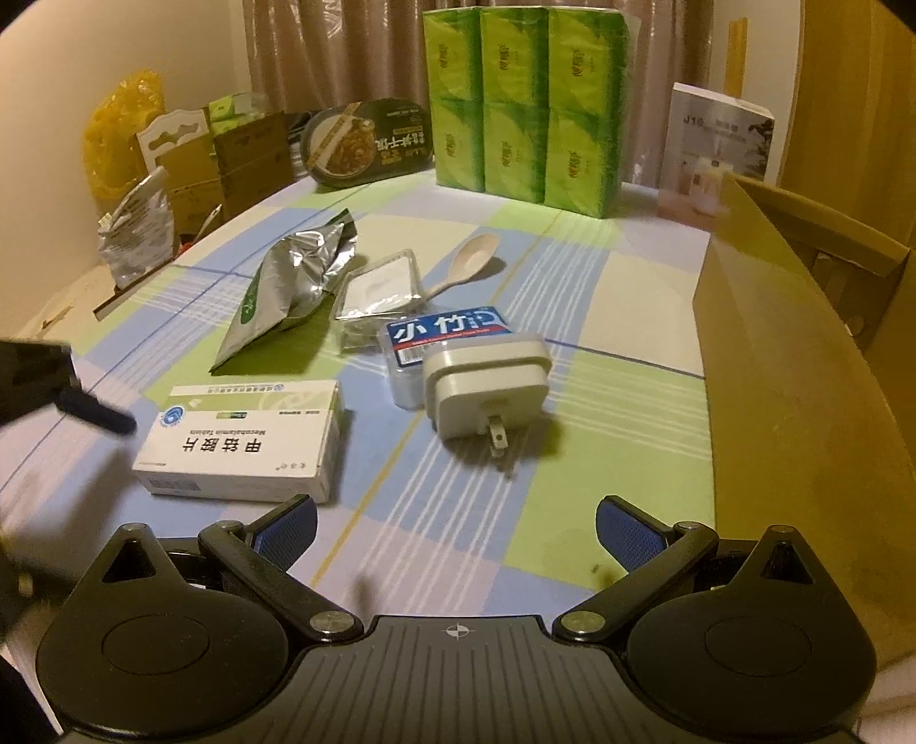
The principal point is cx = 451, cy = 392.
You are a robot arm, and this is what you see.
With the camera at the origin and axes x right, y down, z forward, what are the coordinates of the white plug-in adapter in centimetres?
=> 1.2, -0.5, 19.9
